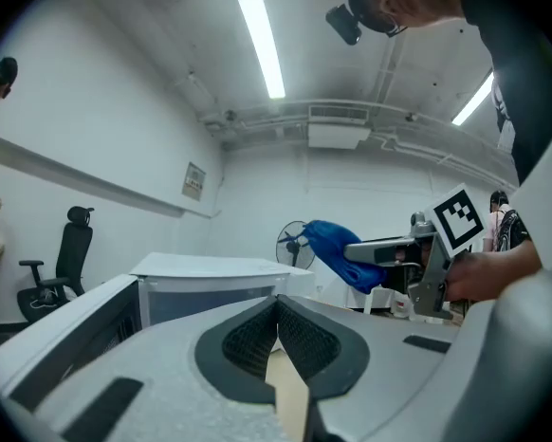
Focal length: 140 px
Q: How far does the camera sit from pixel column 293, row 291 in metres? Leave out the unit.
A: 0.35
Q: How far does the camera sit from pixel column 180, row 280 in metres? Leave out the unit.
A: 0.21
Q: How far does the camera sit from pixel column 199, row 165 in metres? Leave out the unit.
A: 2.27
